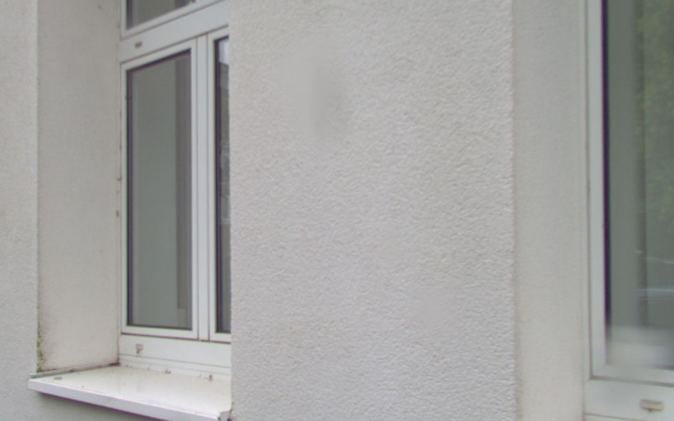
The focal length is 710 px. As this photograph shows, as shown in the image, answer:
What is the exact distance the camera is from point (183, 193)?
11.4 ft

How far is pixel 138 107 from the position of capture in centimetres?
317

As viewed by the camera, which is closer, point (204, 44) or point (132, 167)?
point (204, 44)

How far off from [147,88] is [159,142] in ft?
0.81

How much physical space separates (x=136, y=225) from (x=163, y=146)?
395mm

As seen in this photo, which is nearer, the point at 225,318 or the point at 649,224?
the point at 649,224

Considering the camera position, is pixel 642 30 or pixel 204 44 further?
pixel 204 44

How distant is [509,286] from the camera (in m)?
1.50

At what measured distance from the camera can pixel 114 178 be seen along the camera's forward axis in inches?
120

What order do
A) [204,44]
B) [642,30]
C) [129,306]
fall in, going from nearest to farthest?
[642,30] → [204,44] → [129,306]

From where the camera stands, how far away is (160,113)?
11.1 feet

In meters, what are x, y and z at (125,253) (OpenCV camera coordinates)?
(-0.94, 0.18, 3.06)

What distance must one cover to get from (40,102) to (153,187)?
23.3 inches

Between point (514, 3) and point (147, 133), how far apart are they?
6.82ft

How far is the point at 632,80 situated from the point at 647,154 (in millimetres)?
168

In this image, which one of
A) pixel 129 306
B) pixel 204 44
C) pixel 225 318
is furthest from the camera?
pixel 225 318

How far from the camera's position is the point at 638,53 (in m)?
1.73

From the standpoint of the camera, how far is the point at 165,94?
348cm

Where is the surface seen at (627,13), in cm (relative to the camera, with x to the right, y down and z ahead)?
(65, -43, 175)

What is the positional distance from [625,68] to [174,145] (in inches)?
90.4

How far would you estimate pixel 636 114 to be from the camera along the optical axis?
1.73 m

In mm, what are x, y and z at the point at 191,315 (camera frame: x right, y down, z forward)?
(-735, 508, 3481)

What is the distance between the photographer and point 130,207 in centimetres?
305
